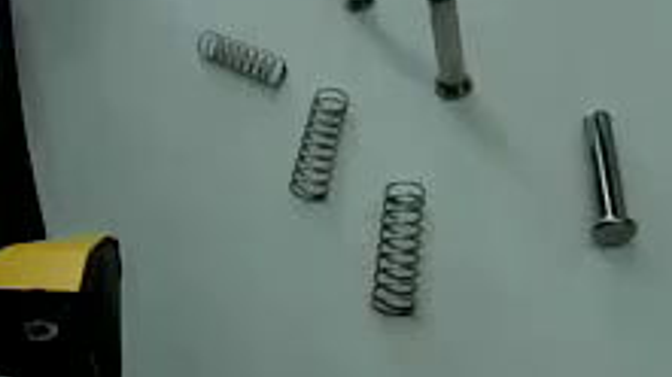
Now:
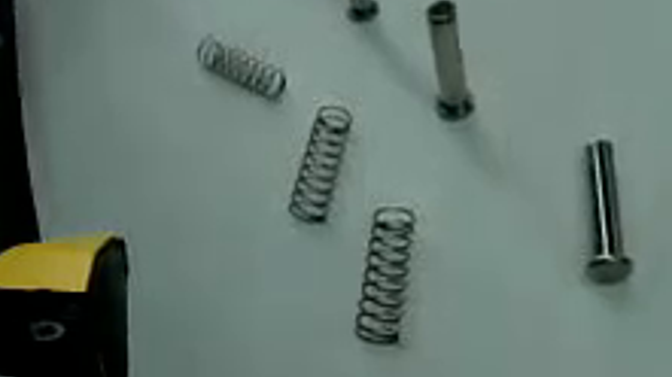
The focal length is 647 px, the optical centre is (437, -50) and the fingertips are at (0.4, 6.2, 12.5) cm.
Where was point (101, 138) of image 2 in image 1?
[102, 131]
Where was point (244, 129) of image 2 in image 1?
[245, 116]
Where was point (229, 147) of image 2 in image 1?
[229, 135]
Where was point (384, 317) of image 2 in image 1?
[398, 289]
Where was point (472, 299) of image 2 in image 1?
[478, 273]
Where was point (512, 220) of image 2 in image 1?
[514, 193]
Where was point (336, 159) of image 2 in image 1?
[334, 139]
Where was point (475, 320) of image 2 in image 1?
[483, 290]
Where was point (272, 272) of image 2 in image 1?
[273, 256]
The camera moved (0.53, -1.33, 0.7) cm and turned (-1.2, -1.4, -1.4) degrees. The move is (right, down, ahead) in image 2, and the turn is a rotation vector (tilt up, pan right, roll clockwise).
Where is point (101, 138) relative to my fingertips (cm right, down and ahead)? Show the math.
Match in image 1: (102, 131)
Lens distortion: too large to triangulate
Depth by eye: about 27.7 cm
Right of the camera: about -16.4 cm
Down from the camera: about 9.2 cm
From the fingertips = (right, down, depth) - fingertips = (-16.4, 9.2, 27.7) - (0.4, 6.2, 12.5) = (-16.8, 3.0, 15.2) cm
Between the fingers? no
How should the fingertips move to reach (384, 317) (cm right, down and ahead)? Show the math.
Match in image 1: (398, 289)
Lens distortion: too large to triangulate
Depth by eye: about 19.6 cm
Right of the camera: about -1.8 cm
Down from the camera: about 12.6 cm
From the fingertips = (right, down, depth) - fingertips = (-1.8, 12.6, 19.6) - (0.4, 6.2, 12.5) = (-2.2, 6.4, 7.1) cm
Between the fingers? no
